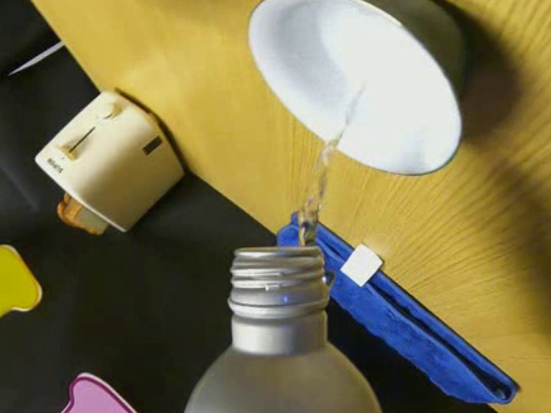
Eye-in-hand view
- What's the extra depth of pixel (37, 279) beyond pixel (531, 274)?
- 9.6 inches.
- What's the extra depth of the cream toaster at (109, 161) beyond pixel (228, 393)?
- 12.7 inches.
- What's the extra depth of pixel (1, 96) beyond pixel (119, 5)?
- 8.1 inches.
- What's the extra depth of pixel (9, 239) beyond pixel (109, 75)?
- 3.2 inches.
